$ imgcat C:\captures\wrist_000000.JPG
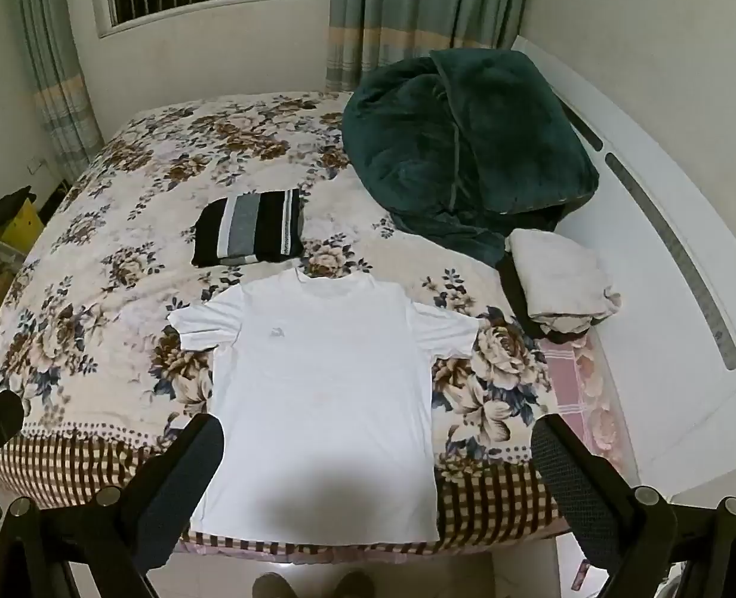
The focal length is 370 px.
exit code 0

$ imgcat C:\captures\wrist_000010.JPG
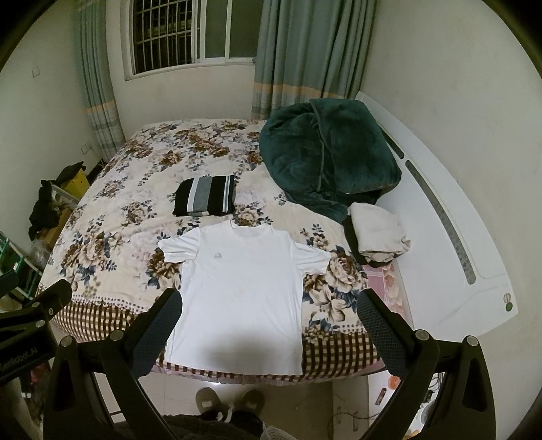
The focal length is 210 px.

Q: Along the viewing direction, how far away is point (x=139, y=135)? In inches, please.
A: about 52.9in
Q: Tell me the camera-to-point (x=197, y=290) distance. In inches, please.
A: about 26.4in
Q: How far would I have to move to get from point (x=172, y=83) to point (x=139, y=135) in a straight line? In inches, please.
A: about 23.0in
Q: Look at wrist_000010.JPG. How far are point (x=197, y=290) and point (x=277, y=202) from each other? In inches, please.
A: about 21.5in
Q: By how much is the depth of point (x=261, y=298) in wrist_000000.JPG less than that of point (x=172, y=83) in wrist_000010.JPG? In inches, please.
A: 22.9in
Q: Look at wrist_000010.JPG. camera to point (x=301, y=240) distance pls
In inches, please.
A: about 33.5in
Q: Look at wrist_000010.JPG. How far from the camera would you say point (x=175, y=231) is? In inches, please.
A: about 32.3in
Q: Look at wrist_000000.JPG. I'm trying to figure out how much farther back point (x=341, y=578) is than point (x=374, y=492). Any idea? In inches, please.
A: about 8.8in
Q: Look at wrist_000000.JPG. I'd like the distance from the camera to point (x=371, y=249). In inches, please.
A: about 36.3in
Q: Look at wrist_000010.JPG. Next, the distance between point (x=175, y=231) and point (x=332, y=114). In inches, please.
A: about 39.9in
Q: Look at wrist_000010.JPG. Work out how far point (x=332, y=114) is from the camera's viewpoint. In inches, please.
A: about 39.5in
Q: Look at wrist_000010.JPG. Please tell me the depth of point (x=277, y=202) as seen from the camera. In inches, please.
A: about 38.7in
